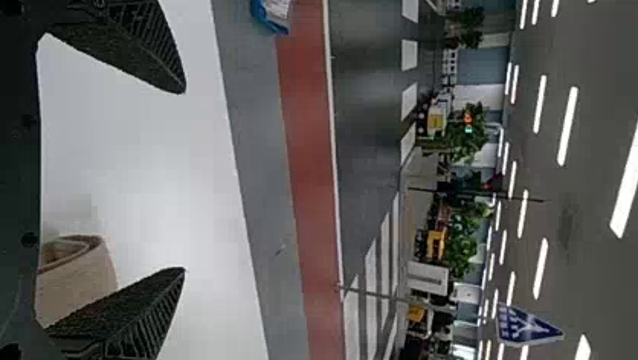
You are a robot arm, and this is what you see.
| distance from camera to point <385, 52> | 4.927 metres |
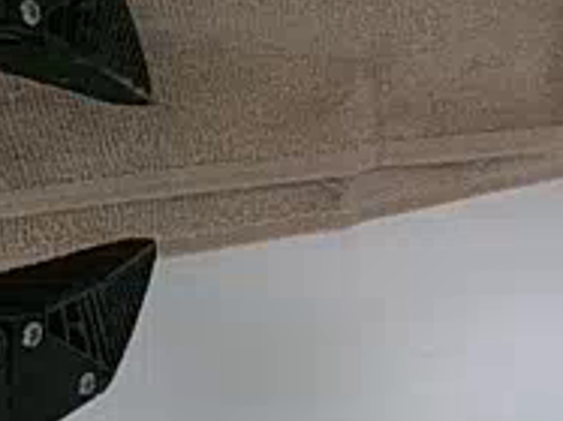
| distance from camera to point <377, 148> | 0.250 metres |
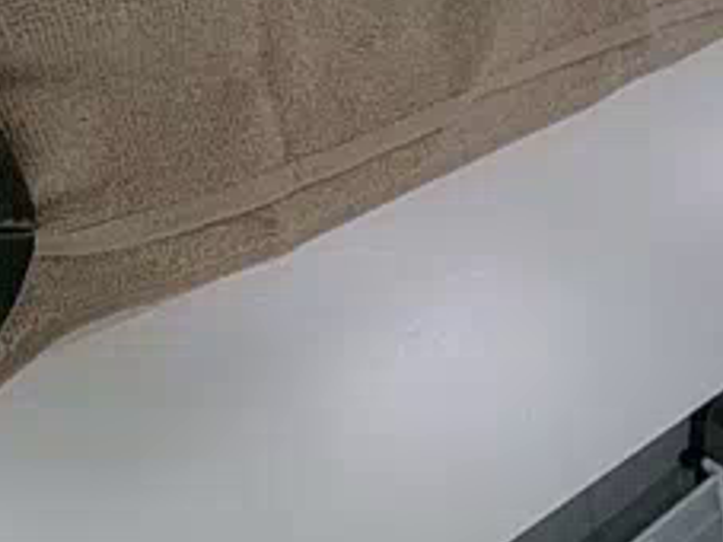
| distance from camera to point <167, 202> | 0.222 metres |
